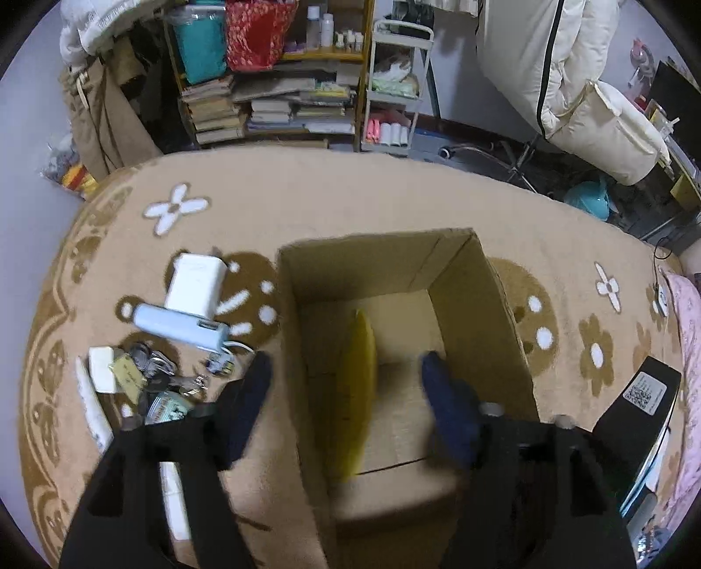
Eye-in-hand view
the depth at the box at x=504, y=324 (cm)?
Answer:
16.2 cm
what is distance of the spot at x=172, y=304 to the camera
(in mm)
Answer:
232 mm
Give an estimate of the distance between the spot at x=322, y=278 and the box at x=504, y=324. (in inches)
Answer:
5.6 in
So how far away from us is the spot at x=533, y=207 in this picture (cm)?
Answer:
37.6 cm
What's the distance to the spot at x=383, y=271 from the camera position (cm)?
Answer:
22.2 cm
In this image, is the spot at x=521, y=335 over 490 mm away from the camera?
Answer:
no
